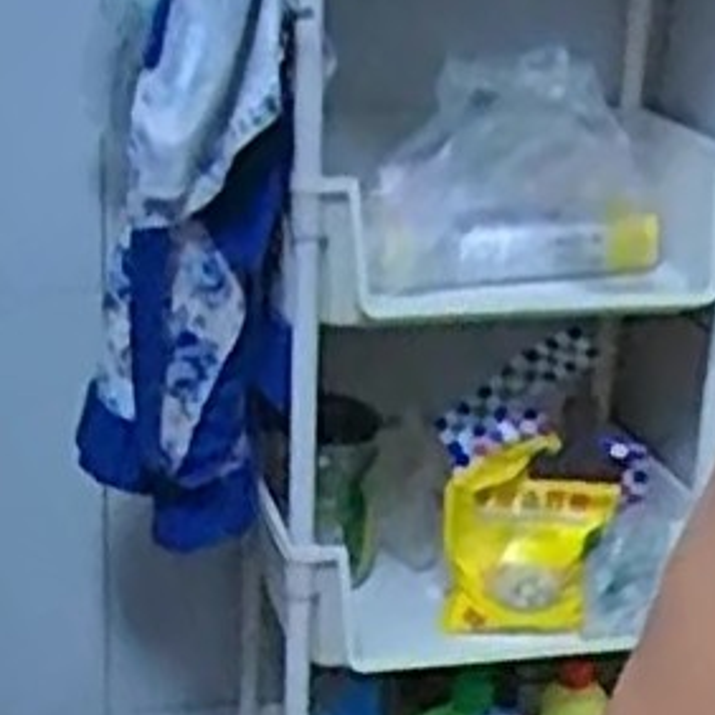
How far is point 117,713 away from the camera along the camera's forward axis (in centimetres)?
144.8

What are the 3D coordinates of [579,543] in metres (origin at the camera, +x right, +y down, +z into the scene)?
(0.171, 0.144, 1.246)

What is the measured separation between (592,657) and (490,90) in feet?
1.437

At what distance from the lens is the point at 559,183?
121.4cm

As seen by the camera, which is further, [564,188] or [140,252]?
[564,188]

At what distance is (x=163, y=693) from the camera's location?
1.451 meters

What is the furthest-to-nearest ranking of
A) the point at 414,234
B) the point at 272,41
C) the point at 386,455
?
1. the point at 386,455
2. the point at 414,234
3. the point at 272,41

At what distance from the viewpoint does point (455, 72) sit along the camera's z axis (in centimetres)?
117.2

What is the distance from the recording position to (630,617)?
4.072 feet

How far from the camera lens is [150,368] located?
43.33 inches

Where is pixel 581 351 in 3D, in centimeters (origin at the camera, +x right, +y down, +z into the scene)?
(17.0, -0.4, 123.9)

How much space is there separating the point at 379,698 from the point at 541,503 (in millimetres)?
207

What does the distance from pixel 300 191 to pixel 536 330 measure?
25.0 cm

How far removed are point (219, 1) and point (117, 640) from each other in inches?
24.75

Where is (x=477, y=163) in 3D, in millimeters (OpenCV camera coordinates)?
(87, -140, 1185)

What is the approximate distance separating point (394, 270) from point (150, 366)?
189mm

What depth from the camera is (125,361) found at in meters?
1.097

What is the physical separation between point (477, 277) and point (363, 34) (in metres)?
0.213

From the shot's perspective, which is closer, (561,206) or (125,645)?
(561,206)

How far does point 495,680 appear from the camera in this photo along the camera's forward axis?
131.1 centimetres

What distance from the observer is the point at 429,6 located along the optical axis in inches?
45.19

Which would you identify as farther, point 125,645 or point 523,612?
point 125,645

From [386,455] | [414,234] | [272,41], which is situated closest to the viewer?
[272,41]
